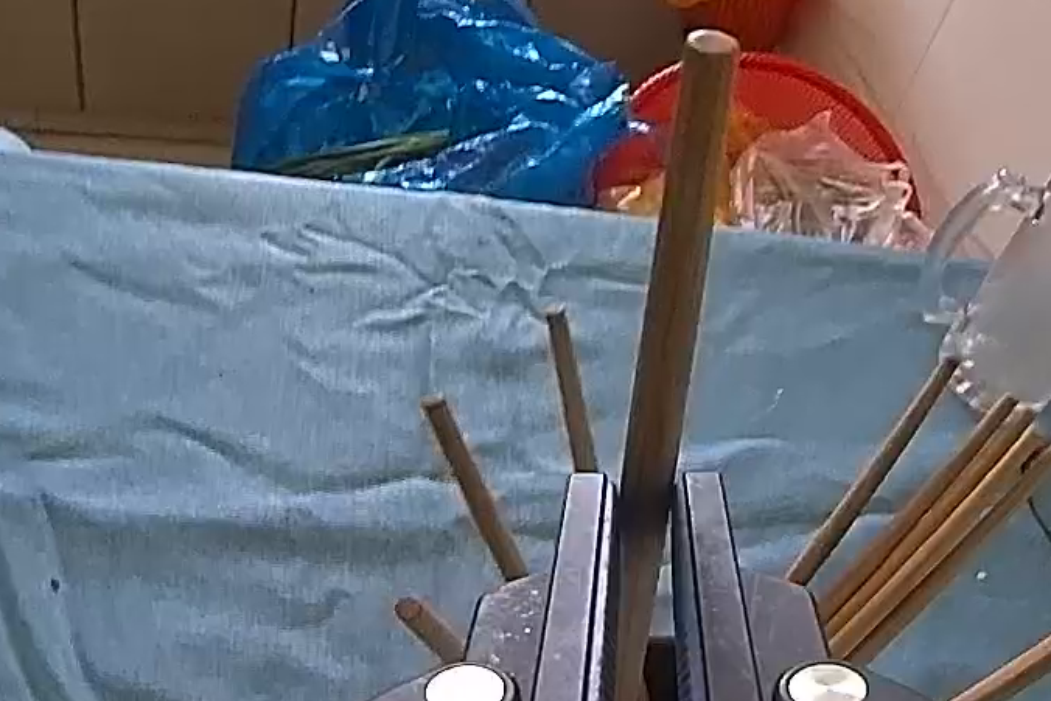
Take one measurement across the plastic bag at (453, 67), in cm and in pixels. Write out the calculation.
Actual size ≈ 28.5 cm
Endpoints: (289, 48), (626, 88)
Apparent size = √((626 - 289)² + (88 - 48)²) = 339 px
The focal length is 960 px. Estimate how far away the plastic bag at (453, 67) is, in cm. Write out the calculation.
Depth = focal length · actual size / apparent size = 960 · 28.5 / 339 = 80.7 cm
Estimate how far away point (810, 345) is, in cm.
54.7
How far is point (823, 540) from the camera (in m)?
0.271
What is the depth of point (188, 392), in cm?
40.0
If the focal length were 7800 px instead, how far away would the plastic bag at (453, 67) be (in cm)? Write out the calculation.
Depth = focal length · actual size / apparent size = 7800 · 28.5 / 339 = 655.8 cm
